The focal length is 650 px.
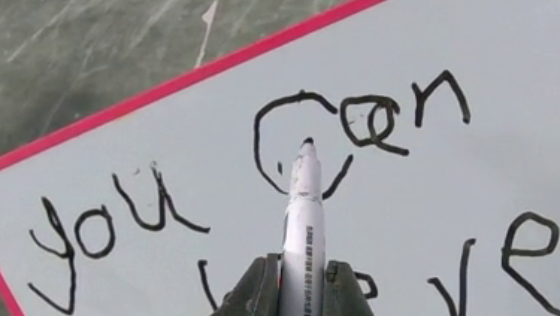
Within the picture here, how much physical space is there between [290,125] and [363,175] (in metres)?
0.04

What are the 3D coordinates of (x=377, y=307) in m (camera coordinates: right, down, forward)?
(0.045, 0.069, 0.294)

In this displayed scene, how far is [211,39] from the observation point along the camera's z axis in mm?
518

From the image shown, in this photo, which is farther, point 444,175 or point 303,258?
point 444,175

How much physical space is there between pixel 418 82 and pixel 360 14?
0.121 feet

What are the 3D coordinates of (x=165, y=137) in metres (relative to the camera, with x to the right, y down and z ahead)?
(-0.051, -0.009, 0.297)

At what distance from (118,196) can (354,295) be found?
8.43 inches

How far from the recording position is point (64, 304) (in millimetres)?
327

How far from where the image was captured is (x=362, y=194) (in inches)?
11.15

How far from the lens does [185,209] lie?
0.991ft

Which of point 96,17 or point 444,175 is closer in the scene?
point 444,175

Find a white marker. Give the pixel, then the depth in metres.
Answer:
(300, 224), 0.152 metres

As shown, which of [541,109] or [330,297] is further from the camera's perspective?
[541,109]

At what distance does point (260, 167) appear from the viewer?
0.29 m

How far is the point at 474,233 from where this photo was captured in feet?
0.91

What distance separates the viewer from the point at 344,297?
11.2 cm

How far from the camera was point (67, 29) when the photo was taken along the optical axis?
0.58 metres

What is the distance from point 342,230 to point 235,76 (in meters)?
0.08
